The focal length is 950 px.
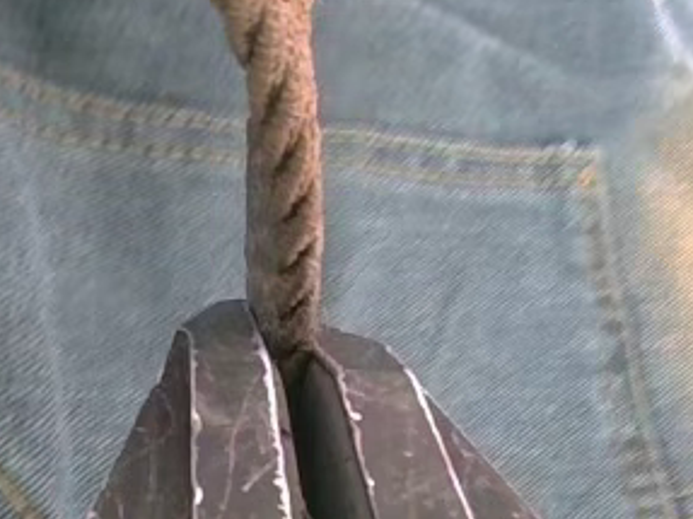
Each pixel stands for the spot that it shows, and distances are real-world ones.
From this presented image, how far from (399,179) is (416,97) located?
0.02m

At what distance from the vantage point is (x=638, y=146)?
252 mm

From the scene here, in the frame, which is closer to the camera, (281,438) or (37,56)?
(281,438)

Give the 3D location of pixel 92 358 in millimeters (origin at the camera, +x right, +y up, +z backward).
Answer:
(-41, -16, -151)

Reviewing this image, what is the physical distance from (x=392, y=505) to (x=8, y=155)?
10.0 cm

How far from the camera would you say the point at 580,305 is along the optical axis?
0.23 meters

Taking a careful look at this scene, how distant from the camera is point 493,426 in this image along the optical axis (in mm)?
213

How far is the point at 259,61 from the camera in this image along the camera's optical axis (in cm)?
7.8

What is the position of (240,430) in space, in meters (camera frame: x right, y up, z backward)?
(-0.008, -0.013, -0.071)

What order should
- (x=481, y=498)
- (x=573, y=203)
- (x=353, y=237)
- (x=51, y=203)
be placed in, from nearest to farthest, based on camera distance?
(x=481, y=498) → (x=51, y=203) → (x=353, y=237) → (x=573, y=203)

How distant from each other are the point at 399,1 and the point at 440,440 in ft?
0.51

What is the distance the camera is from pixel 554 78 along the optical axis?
0.780 ft

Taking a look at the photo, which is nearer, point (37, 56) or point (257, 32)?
point (257, 32)

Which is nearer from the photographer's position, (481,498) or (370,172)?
(481,498)

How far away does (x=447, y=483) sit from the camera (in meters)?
0.07

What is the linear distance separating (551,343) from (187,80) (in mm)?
107

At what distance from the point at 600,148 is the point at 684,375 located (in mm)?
59

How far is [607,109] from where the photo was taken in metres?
0.25

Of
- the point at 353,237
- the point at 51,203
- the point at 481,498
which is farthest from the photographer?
the point at 353,237

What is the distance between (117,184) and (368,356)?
0.09 meters

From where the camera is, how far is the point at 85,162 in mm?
156

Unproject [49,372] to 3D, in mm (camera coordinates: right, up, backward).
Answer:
(-46, -18, -141)

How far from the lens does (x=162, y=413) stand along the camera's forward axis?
0.239 feet
